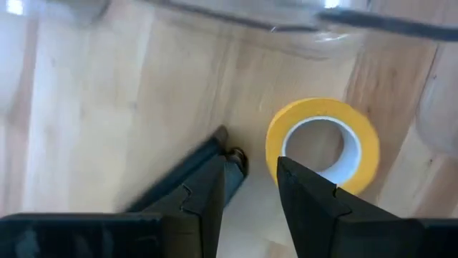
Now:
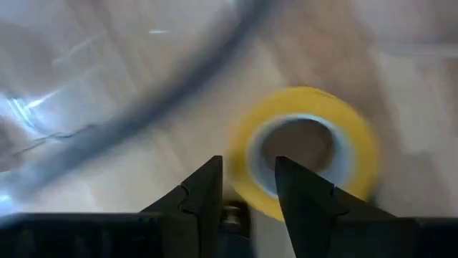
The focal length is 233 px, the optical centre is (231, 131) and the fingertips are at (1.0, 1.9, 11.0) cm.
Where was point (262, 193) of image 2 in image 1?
[278, 151]
